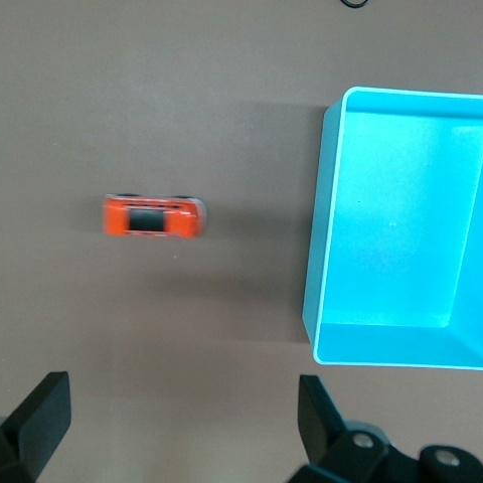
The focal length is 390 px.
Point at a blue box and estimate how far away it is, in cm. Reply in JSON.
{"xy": [423, 223], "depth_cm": 53.8}
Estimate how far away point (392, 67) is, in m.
0.49
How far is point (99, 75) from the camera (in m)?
0.49
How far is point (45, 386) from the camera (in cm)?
13.5
